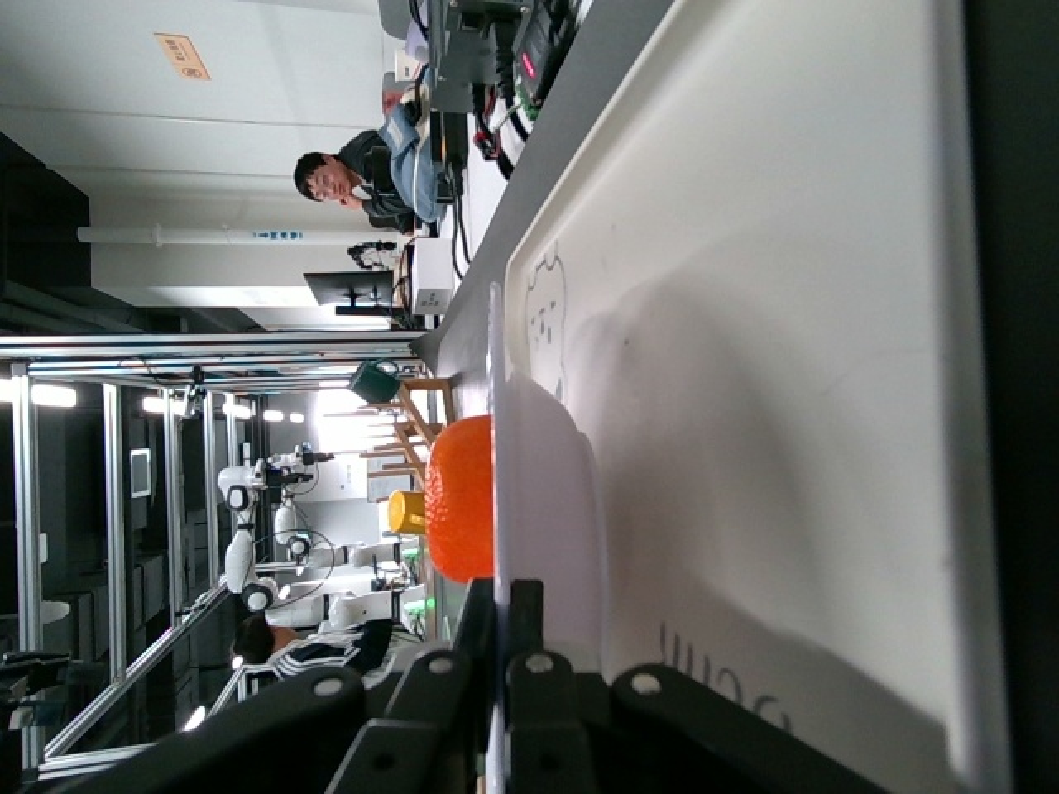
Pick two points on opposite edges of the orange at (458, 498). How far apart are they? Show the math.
True span ≈ 5.7 cm
Opposite edges: (457, 421), (460, 583)
Span in the image = √((460 - 457)² + (583 - 421)²) = 162 px
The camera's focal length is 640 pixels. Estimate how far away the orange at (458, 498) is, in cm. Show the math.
Depth = focal length · true span / span in the image = 640 · 5.7 / 162 = 22.5 cm
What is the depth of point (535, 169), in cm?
42.4
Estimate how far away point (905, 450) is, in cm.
10.9
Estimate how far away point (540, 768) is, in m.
0.084
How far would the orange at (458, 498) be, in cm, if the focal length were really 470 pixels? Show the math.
Depth = focal length · true span / span in the image = 470 · 5.7 / 162 = 16.5 cm
